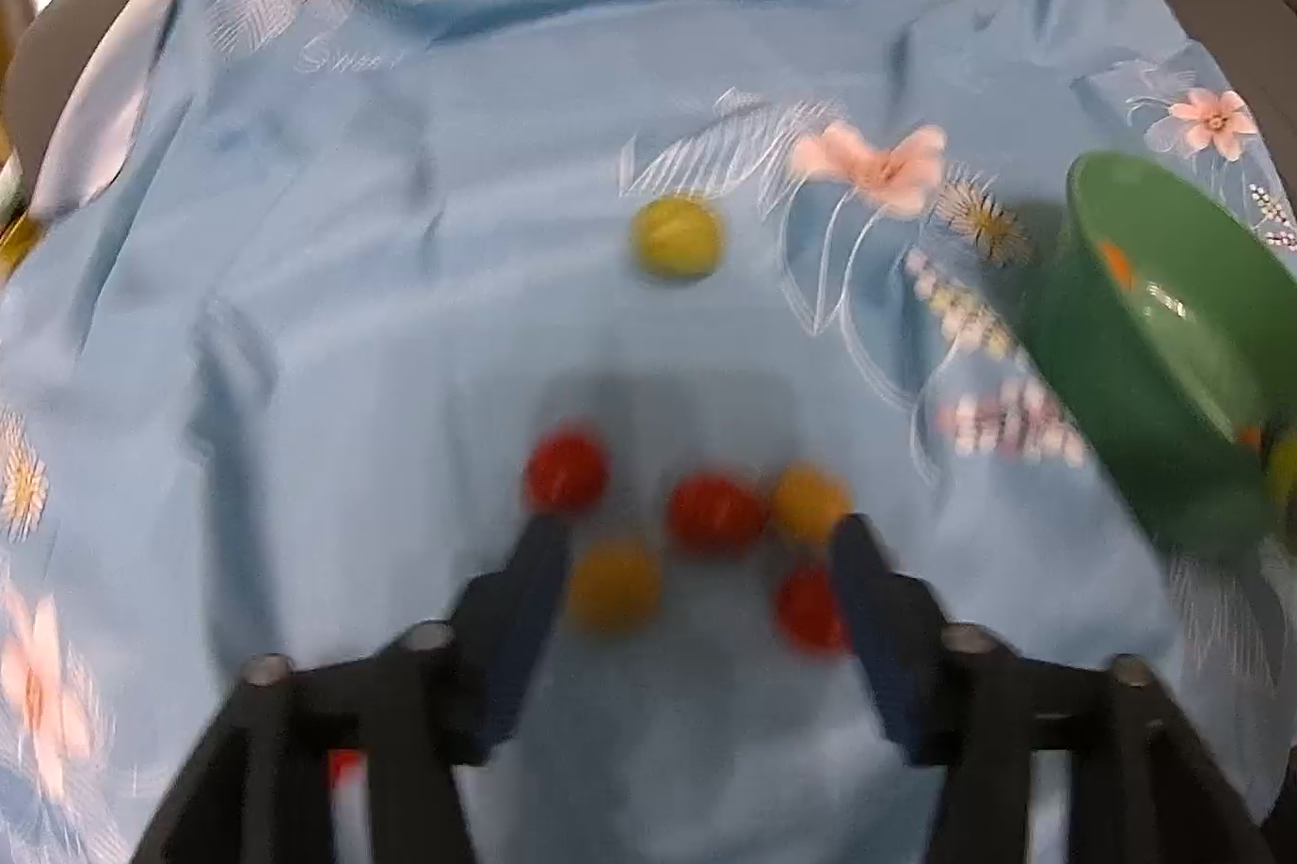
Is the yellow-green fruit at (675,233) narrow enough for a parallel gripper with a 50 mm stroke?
yes
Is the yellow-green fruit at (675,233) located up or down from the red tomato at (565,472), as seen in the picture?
up
